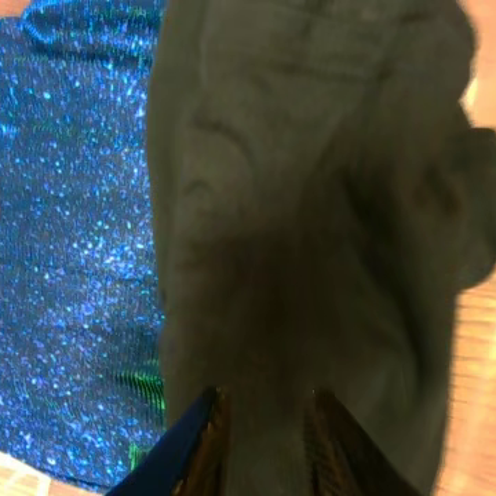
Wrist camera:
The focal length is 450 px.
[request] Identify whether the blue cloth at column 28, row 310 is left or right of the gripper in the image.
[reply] left
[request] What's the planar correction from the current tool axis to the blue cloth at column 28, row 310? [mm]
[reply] left: 97, down: 28
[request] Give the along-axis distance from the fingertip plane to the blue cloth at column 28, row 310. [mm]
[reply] 82
